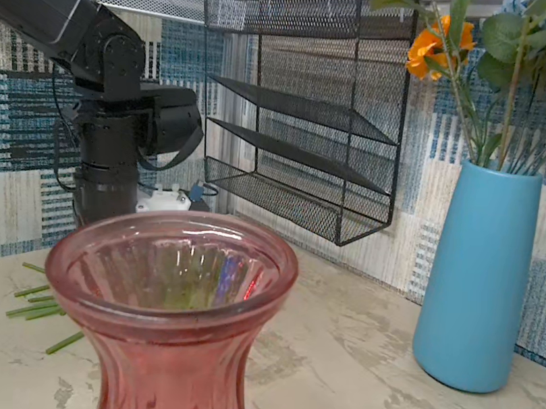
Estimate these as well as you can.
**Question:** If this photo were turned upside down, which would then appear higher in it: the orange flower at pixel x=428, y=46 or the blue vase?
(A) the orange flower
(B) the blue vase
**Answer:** B

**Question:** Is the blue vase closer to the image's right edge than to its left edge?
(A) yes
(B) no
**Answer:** A

